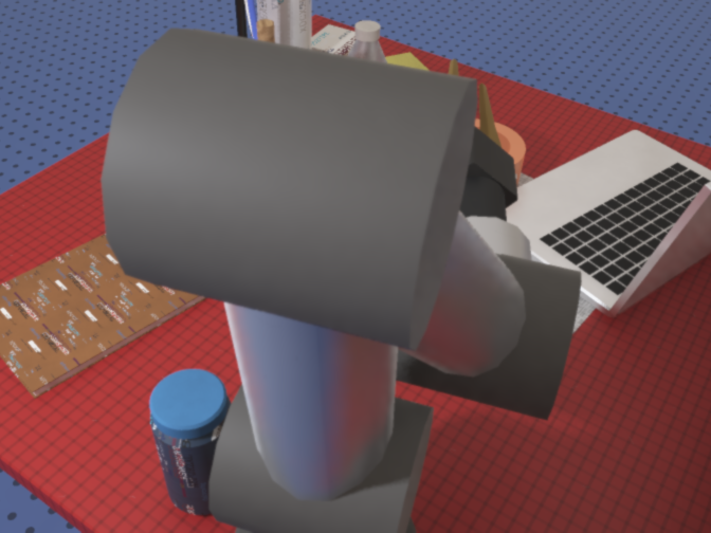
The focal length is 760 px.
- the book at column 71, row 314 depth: 0.755 m
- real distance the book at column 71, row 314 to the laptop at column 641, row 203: 0.661 m
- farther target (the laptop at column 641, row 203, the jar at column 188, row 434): the laptop
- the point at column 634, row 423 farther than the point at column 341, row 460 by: 0.292 m
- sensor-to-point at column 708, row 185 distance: 0.631 m
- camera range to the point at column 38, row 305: 0.764 m
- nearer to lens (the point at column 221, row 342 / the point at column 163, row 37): the point at column 163, row 37
